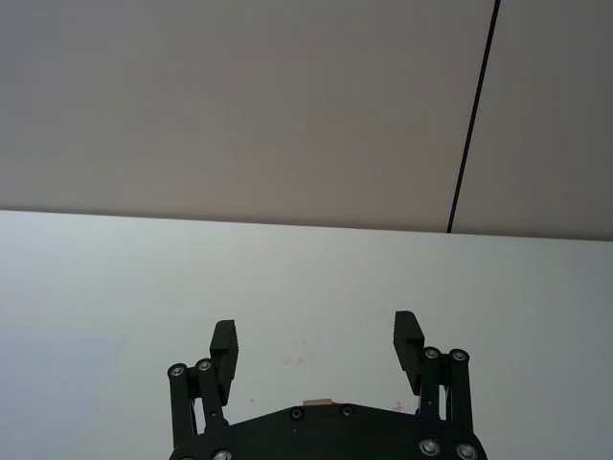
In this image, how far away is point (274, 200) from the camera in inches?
17.73

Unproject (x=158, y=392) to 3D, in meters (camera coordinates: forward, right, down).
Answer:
(0.300, -0.117, 0.130)

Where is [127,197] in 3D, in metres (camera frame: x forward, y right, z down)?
(0.479, -0.225, -0.041)

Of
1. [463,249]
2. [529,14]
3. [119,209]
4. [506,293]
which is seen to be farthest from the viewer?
[119,209]

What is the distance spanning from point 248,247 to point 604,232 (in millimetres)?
396

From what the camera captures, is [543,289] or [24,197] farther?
[24,197]

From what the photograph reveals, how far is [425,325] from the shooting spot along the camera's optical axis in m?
0.35

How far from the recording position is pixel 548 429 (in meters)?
0.27

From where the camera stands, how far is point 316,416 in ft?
0.36

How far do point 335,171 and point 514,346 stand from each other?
0.24 metres

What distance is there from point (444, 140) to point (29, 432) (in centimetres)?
42.8

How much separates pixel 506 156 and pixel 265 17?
0.874 feet

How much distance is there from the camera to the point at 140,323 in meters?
0.35

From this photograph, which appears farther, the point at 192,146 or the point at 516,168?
the point at 192,146

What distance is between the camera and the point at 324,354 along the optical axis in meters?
0.33

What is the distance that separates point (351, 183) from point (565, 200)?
8.95 inches

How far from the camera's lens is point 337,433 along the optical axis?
0.10 meters

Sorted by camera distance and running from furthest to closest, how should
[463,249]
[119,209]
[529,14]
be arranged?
[119,209]
[463,249]
[529,14]

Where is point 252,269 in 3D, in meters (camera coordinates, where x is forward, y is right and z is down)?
(0.406, -0.055, 0.042)

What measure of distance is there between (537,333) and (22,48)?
56.6 cm

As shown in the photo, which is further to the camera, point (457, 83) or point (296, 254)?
point (296, 254)

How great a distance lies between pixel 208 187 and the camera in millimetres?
452

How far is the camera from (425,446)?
0.322 ft
